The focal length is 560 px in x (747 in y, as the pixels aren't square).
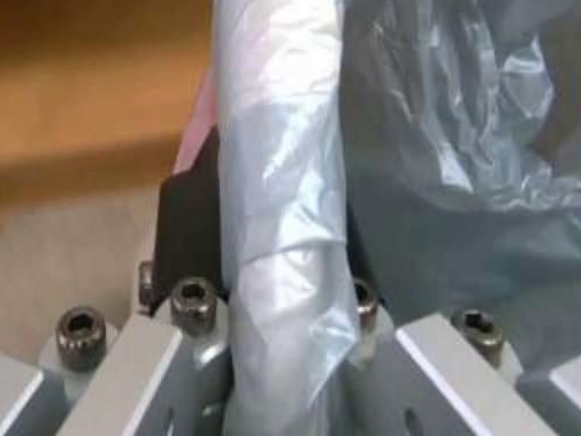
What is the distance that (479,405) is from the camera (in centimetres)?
8.2

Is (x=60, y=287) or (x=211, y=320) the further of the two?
(x=60, y=287)

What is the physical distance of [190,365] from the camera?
3.71 inches

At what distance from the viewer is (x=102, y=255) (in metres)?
0.446

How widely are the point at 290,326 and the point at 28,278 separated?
398mm

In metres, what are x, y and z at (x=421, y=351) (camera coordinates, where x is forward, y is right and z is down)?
(0.090, 0.019, 0.015)

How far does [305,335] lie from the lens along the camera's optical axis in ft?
0.321

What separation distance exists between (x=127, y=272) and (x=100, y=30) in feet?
0.532

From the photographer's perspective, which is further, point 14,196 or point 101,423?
point 14,196

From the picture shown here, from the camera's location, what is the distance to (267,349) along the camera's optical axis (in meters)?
0.097

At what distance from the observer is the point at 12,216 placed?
454 millimetres

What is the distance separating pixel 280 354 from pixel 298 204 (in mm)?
20

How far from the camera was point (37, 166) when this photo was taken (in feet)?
1.366

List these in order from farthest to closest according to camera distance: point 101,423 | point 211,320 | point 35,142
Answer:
point 35,142 > point 211,320 > point 101,423

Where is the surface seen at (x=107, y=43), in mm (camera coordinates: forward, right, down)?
(461, -157, -113)

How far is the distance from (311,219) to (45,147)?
1.200 feet

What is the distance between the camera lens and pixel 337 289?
0.102m

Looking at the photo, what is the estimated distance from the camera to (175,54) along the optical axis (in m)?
0.462

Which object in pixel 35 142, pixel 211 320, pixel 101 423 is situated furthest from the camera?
pixel 35 142

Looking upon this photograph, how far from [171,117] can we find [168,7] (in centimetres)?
9.9

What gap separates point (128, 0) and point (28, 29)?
9.2cm

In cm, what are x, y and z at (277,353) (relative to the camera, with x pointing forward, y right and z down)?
(9.6, -0.2, 1.7)

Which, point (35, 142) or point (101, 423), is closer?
point (101, 423)
